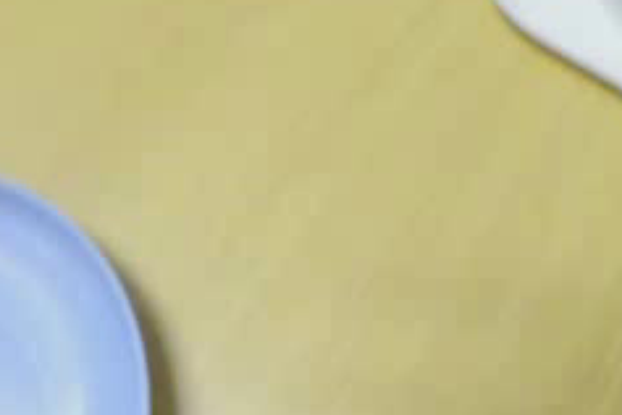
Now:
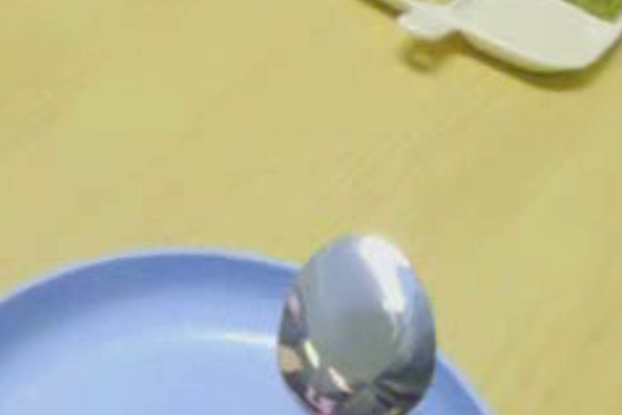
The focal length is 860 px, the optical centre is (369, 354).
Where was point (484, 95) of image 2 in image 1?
out of view
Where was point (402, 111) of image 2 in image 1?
out of view
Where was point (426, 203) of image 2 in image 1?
[131, 83]
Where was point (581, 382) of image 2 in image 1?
[266, 238]
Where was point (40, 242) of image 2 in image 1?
out of view
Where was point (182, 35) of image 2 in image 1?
out of view
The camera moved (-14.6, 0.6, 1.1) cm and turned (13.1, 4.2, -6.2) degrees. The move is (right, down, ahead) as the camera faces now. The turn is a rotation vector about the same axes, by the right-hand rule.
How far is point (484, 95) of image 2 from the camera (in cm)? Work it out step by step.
Match in image 1: out of view, so can't triangulate
Depth by eye: about 40.7 cm
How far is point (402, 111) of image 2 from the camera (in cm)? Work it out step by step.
Match in image 1: out of view, so can't triangulate
Depth by eye: about 39.1 cm
